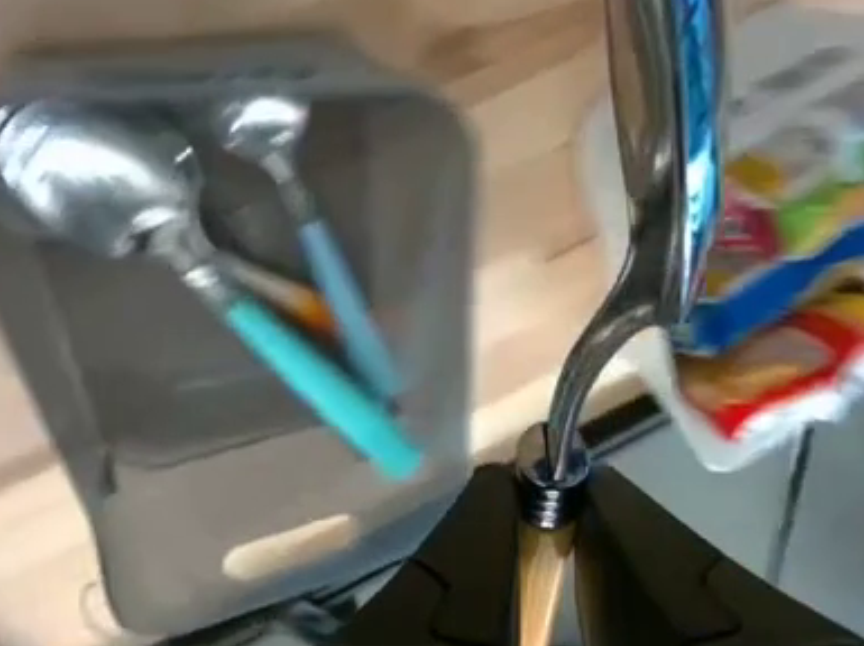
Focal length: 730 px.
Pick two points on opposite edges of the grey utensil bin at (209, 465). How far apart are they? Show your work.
Actual size ≈ 19.6 cm
Edge pixels: (36, 401), (473, 171)
Size in pixels = √((473 - 36)² + (401 - 171)²) = 494 px
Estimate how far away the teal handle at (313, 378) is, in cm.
30.8
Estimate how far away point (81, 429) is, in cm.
29.9
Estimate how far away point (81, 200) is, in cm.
21.7
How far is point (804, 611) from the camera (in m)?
0.06
